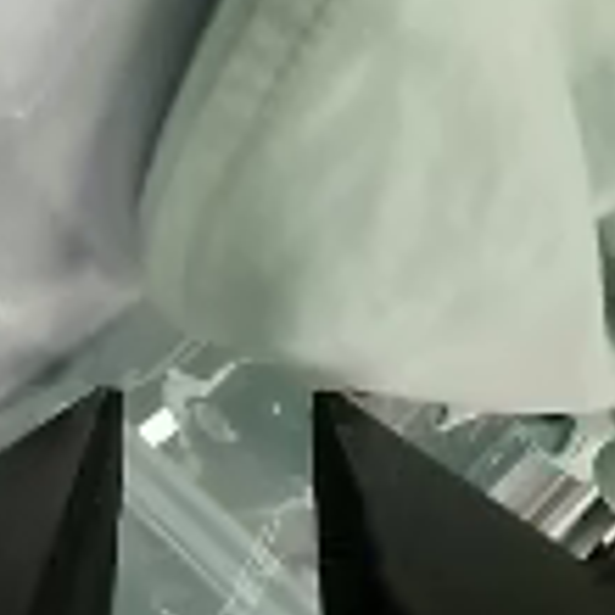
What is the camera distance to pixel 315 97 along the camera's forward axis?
0.380 ft

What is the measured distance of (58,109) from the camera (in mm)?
117

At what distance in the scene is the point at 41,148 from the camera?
4.70 inches

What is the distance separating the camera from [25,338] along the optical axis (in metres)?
0.138

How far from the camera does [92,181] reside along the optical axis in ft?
0.421
